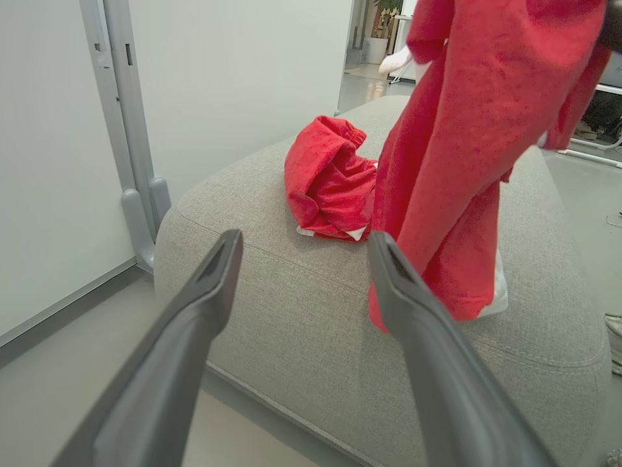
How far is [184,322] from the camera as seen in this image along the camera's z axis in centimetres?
7.7

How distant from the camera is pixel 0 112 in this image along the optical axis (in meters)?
0.427

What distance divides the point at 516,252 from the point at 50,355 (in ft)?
2.639

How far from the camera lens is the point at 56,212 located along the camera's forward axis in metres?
0.543

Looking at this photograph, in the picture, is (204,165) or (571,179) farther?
(571,179)

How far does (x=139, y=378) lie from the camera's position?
6.2cm

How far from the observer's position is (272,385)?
41.5 centimetres

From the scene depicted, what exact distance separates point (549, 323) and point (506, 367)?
61mm

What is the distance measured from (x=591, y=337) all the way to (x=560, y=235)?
6.10 inches

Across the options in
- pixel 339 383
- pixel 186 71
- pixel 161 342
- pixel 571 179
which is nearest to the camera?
pixel 161 342

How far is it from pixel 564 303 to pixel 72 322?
0.847 meters

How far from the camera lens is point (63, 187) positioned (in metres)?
0.539

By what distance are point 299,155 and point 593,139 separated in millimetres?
2681

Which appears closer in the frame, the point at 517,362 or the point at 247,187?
the point at 517,362

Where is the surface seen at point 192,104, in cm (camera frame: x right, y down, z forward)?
(-27.3, -29.6, 72.1)

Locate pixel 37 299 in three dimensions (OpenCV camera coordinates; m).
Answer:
(-0.525, 0.127, 0.561)

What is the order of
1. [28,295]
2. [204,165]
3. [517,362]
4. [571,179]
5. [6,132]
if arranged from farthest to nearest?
1. [571,179]
2. [204,165]
3. [28,295]
4. [6,132]
5. [517,362]

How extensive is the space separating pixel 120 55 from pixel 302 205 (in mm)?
486

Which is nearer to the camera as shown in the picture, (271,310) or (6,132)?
(271,310)

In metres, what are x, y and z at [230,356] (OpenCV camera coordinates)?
(-0.112, 0.173, 0.431)

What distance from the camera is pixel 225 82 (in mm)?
779

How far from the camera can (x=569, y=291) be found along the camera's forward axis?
0.323 meters

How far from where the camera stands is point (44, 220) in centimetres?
52.9
